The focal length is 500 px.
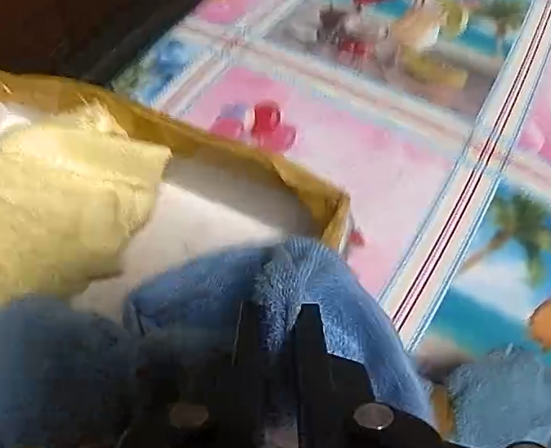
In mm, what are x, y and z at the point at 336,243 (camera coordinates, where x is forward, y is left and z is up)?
(155, -19, -6)

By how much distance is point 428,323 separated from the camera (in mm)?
179

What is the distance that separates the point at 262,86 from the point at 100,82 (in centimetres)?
9.0

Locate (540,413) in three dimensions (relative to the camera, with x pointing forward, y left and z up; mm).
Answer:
(125, -77, -56)

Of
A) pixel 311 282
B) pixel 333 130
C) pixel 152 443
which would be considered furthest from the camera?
pixel 333 130

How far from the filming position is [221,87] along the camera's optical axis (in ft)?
0.81

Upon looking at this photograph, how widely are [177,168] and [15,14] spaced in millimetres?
851

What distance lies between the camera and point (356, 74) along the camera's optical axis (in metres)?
0.24

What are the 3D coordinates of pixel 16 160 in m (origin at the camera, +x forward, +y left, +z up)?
(0.164, 0.094, 0.022)

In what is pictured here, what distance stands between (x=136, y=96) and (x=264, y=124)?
0.235ft

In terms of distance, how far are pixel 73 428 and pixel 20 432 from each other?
1.8cm

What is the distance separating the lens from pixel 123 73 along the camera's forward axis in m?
0.26

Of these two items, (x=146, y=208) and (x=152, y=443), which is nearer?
(x=152, y=443)

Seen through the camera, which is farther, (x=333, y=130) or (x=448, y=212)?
(x=333, y=130)

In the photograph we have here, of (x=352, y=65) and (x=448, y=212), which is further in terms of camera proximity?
(x=352, y=65)

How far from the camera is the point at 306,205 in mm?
170

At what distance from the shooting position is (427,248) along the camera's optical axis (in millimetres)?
194

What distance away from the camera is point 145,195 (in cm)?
18.2

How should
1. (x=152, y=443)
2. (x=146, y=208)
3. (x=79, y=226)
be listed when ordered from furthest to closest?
(x=146, y=208), (x=79, y=226), (x=152, y=443)

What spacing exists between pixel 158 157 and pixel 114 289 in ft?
0.18

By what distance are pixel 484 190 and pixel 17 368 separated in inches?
7.49

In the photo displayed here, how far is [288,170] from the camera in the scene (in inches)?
6.35

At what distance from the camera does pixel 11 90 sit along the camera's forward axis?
0.20 meters
